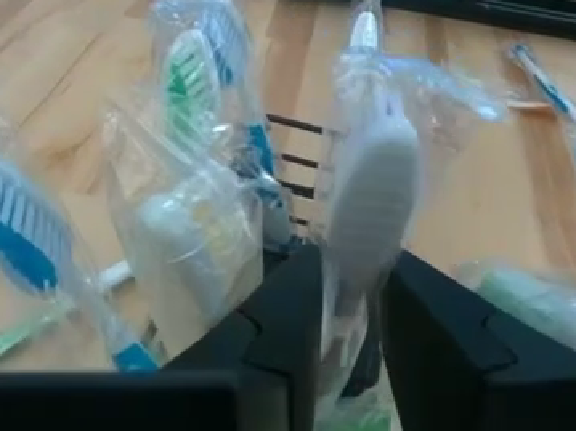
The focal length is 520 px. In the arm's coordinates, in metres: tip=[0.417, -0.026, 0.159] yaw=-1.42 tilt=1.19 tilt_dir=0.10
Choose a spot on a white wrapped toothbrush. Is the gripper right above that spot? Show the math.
White wrapped toothbrush: pixel (366, 185)
Where the gripper would land: (352, 263)
Offset right in the image ~ -0.004 m
Offset up in the image ~ -0.008 m (measured parallel to the ground, though from here the point appears above the landing spot)
Image right, in the arm's axes = (cos(yaw), sin(yaw)) = (cos(-1.42), sin(-1.42)) = (0.150, -0.989)
Image up, in the arm's axes = (-sin(yaw), cos(yaw)) = (0.989, 0.150)
Move = offset right * image right + offset up * image up = -0.004 * (0.150, -0.989) + (-0.008) * (0.989, 0.150) = (-0.009, 0.003) m
New position = tip + move = (0.417, -0.026) + (-0.009, 0.003) = (0.408, -0.023) m
Distance to move = sqrt((-0.009)**2 + 0.003**2) = 0.009 m
Lined up (within 0.02 m)? 0.009 < 0.02, so yes
